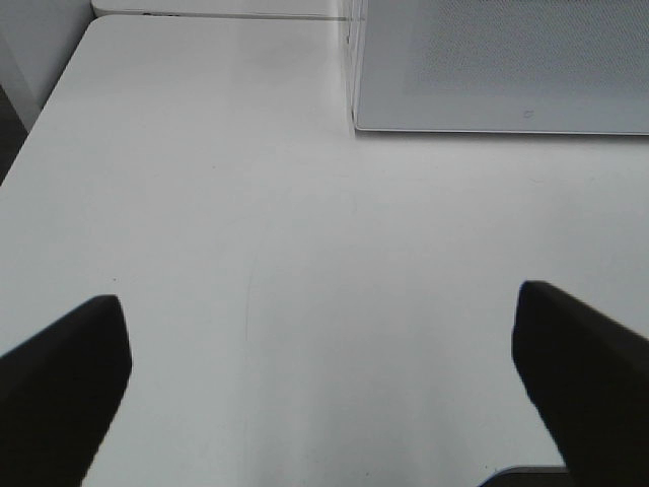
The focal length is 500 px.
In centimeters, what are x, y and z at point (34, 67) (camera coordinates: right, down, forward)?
(-32.5, -17.4, 57.1)

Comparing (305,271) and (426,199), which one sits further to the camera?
(426,199)

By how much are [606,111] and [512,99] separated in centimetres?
9.9

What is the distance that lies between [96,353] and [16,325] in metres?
0.33

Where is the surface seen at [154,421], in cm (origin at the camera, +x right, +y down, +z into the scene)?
(-11.0, 13.1, 33.0)

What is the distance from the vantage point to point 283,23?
690 millimetres

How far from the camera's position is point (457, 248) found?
16.93 inches

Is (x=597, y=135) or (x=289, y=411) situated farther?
(x=597, y=135)

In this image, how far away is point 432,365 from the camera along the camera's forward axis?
360 millimetres

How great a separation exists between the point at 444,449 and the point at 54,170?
42.4 cm

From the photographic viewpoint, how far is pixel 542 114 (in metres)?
0.51

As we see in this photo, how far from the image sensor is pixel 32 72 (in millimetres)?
569

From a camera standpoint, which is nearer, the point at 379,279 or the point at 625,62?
the point at 379,279

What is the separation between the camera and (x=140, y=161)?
1.641 feet

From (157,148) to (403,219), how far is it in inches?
10.21

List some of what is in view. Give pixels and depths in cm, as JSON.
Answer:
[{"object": "table", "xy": [234, 203], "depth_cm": 46.4}]

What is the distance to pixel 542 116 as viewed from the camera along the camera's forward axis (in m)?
0.51

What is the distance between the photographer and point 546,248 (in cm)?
43.3
